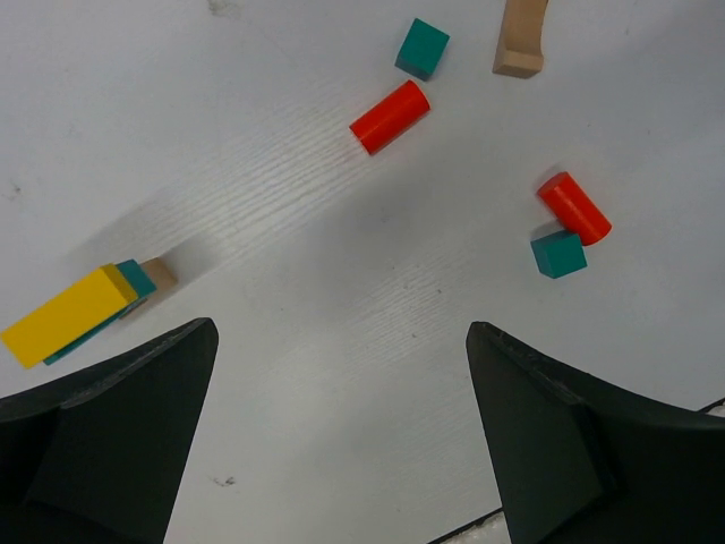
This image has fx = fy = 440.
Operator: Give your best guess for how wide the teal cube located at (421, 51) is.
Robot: 2.4 cm wide.
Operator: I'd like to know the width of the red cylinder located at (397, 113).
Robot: It's about 2.3 cm across.
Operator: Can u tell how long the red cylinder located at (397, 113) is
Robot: Roughly 4.9 cm at its longest.
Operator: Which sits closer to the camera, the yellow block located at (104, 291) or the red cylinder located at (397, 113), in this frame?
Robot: The closer one is the yellow block.
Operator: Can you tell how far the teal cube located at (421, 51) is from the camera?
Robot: Roughly 27.2 cm.
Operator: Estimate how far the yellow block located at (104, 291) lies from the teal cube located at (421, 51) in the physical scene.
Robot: I get 23.3 cm.
